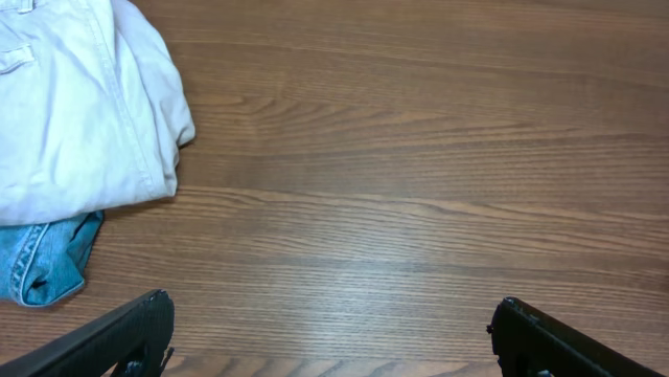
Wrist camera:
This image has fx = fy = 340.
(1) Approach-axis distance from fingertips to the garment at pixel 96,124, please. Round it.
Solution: ~22 centimetres
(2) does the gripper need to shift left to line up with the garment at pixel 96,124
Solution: yes
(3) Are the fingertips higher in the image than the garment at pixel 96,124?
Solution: no
